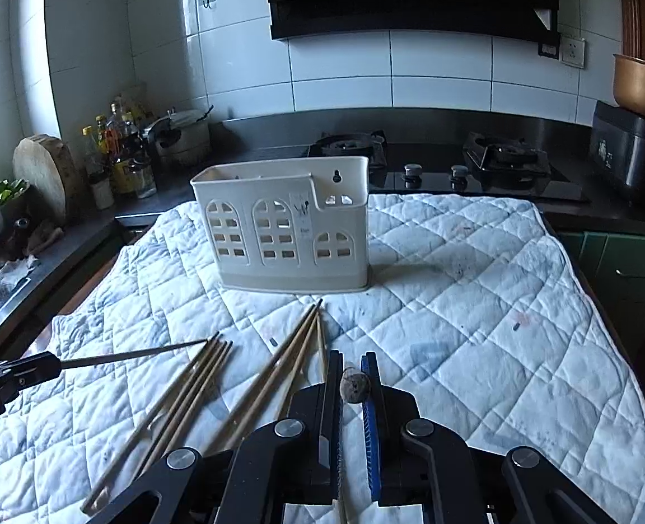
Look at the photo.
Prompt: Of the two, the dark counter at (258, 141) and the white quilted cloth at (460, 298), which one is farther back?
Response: the dark counter

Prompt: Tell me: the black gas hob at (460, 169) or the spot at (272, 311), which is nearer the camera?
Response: the spot at (272, 311)

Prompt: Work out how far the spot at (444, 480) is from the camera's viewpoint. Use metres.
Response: ~0.054m

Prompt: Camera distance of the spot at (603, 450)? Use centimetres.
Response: ~17.5cm

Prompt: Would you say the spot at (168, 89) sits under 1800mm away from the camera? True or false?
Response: true

